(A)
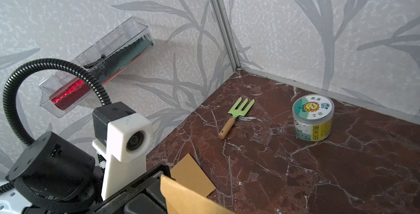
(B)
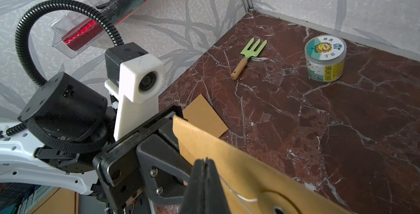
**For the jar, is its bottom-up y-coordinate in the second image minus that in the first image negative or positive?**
positive

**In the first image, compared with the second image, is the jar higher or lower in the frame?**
lower

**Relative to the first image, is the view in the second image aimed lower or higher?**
lower

